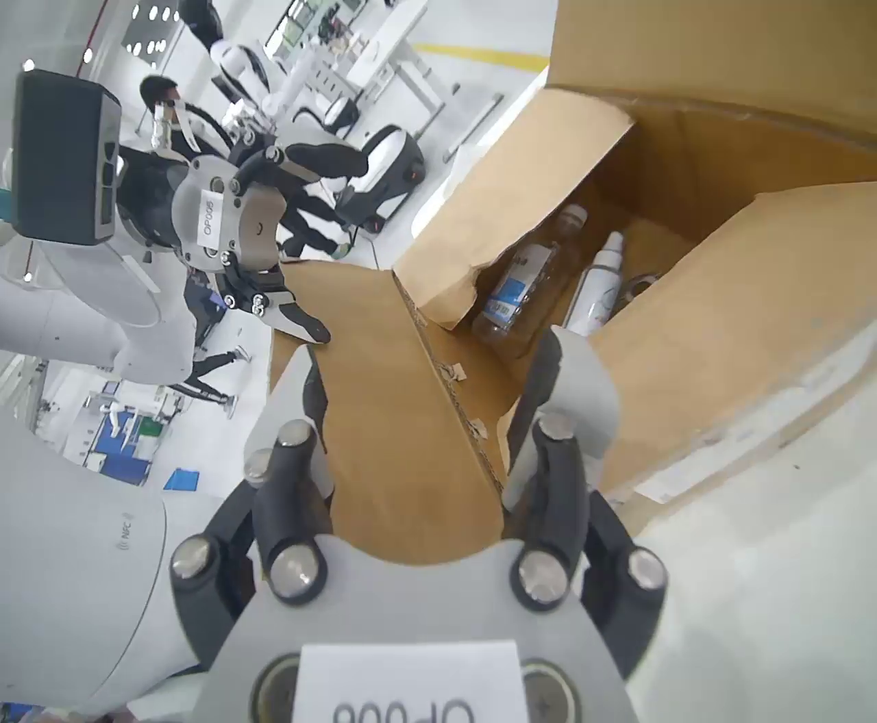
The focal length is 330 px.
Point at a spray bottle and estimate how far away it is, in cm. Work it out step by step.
Pixel: (595, 281)
Edges: (582, 276), (618, 291)
Size in the image = sqrt((618 - 582)**2 + (291 - 276)**2) = 39 px
Physical size ~ 3.8 cm
Depth = focal length * physical size / size in the image = 330 * 3.8 / 39 = 32.2 cm
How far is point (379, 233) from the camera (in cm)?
234.9
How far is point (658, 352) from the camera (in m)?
0.170
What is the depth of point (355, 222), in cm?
225.6
